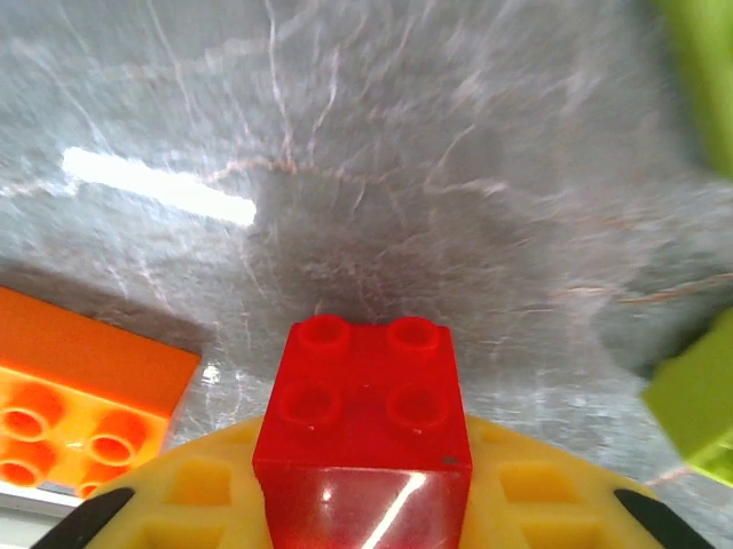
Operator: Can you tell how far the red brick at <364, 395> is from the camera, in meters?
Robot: 0.077m
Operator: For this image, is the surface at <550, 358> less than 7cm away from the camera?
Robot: No
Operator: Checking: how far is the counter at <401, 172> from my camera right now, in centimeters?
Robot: 8.1cm
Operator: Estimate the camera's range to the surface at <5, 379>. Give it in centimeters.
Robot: 8.2cm
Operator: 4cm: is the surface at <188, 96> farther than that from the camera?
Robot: Yes
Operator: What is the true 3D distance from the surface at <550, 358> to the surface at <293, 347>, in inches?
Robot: 2.3in
